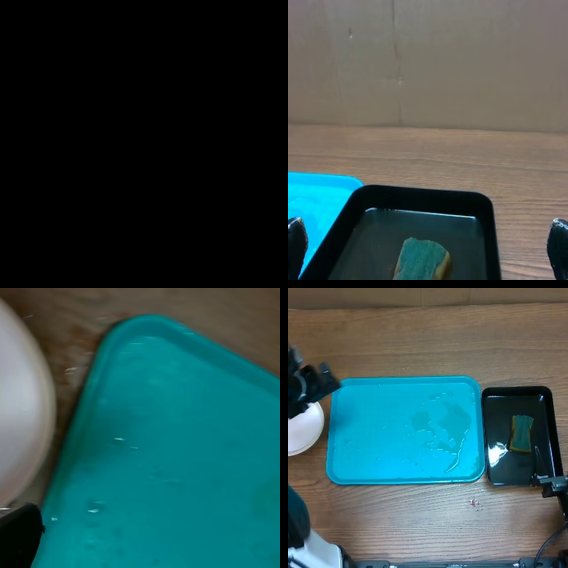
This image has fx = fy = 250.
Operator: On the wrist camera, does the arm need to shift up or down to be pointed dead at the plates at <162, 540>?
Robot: Down, toward the plates at <162, 540>.
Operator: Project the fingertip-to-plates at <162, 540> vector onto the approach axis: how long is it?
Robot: That'd be 0.124 m.
